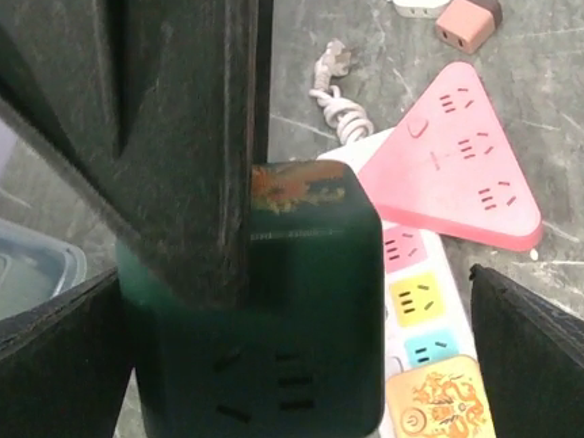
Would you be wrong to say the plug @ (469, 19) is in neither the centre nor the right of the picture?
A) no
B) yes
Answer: B)
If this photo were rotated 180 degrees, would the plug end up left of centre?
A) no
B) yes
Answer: B)
